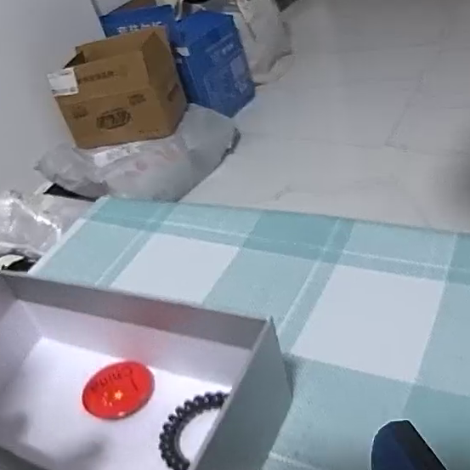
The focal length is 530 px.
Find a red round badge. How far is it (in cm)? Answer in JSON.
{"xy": [119, 388], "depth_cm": 28.6}
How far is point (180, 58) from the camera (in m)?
1.249
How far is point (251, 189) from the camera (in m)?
1.156
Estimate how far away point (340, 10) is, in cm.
193.2
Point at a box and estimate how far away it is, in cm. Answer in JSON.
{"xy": [119, 89], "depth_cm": 112.6}
